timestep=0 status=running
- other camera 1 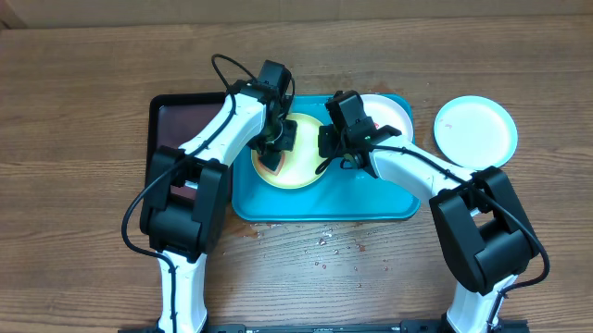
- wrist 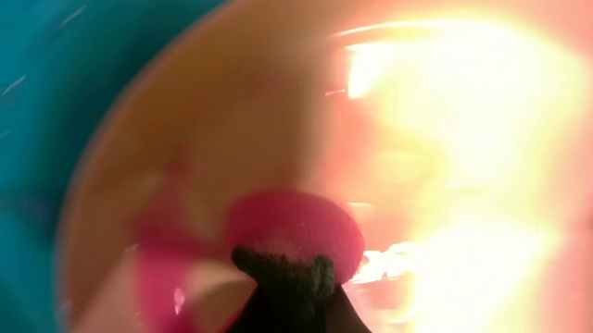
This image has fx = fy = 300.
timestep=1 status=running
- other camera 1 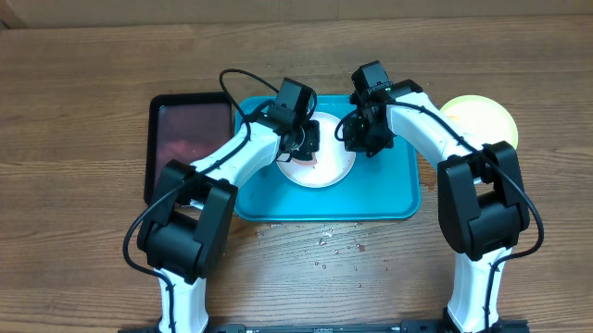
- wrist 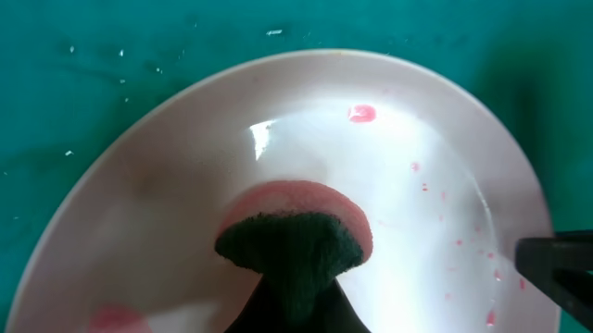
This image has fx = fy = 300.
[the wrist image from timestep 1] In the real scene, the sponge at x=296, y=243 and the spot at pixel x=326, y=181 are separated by 46 millimeters, point to point.
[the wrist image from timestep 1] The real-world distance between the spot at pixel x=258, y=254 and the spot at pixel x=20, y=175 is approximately 77 millimeters.
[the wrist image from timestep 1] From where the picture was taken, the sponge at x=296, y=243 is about 70 millimeters away.
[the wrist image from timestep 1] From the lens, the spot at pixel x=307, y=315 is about 61 millimeters away.
